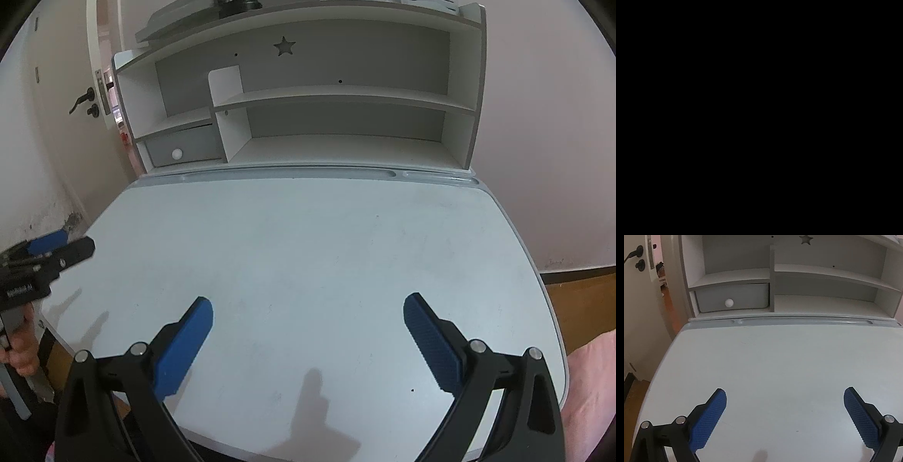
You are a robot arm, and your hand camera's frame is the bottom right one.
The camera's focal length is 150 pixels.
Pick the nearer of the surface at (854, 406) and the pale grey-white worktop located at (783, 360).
the surface at (854, 406)
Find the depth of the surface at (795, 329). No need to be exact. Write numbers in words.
thirty-six centimetres
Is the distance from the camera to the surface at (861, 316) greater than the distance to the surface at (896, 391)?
yes
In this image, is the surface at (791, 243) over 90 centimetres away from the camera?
no
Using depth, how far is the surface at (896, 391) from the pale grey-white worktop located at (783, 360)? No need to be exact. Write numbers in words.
twenty-five centimetres
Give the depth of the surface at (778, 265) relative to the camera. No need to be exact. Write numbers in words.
forty-three centimetres
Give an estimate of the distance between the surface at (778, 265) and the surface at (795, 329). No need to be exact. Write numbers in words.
twenty-five centimetres
